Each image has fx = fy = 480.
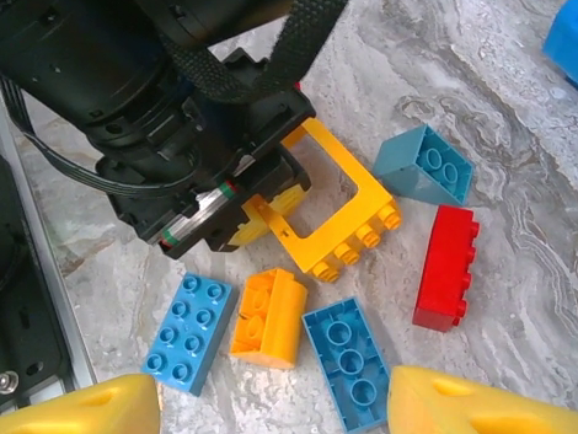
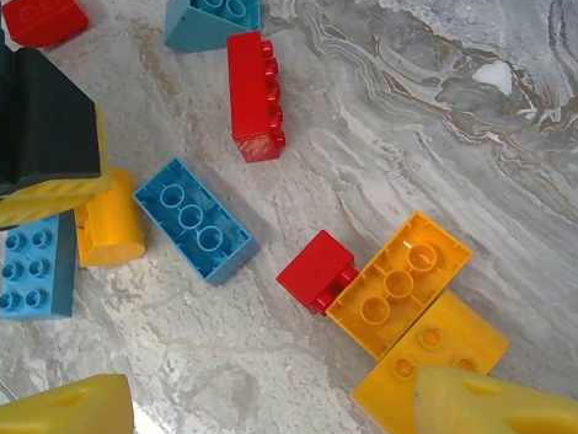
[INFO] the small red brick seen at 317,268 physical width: 3.1 centimeters
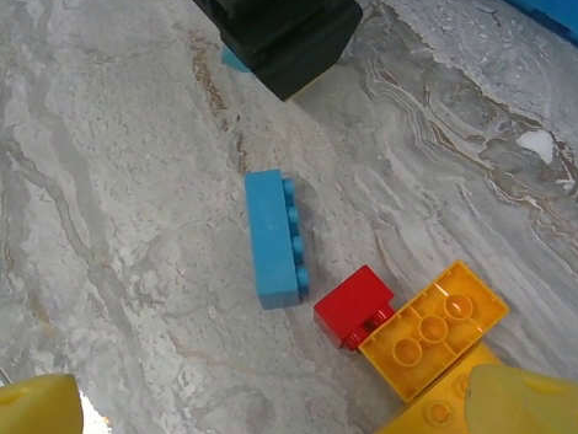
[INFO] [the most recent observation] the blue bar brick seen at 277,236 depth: 22.9 centimeters
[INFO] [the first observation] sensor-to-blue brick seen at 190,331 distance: 27.3 centimeters
